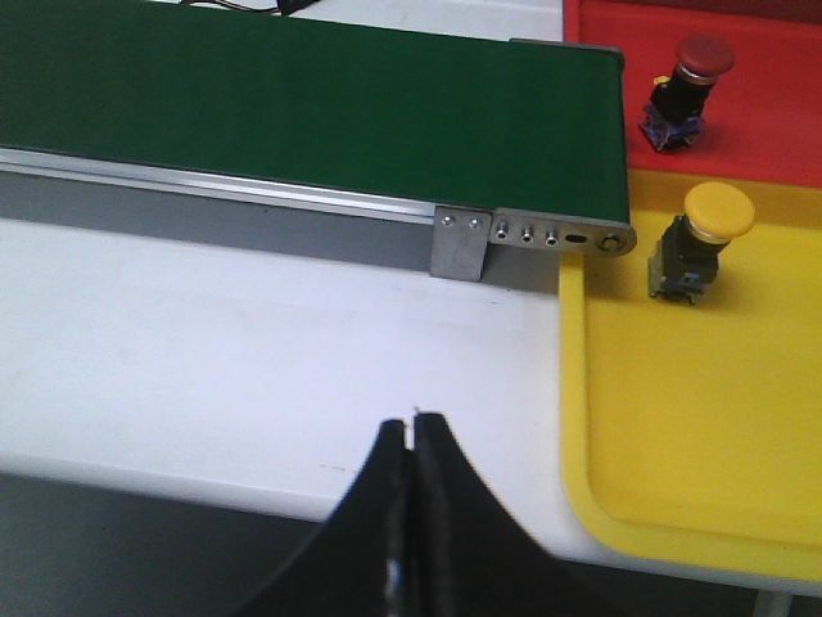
- Suppose the image is cut in two down the middle and only the right piece is saved. Is the red button at (703, 54) in the saved piece? Answer in JSON.
- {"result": "yes"}
- If you kept only the pixel columns with index below width / 2, would the red button at (703, 54) still be visible? Answer in JSON.
- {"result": "no"}
- If a spotlight crossed the photo starting at the left edge, would it light the yellow cap at (721, 211) after or before lighting the centre? Answer in JSON.
- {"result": "after"}
- In a left-right flipped copy of this image, is the yellow cap at (721, 211) to the left or right of the gripper? Answer in JSON.
- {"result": "left"}
- If you read the photo like a line of Hebrew text, does the yellow tray at (691, 404) come after or before the middle? Answer in JSON.
- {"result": "before"}
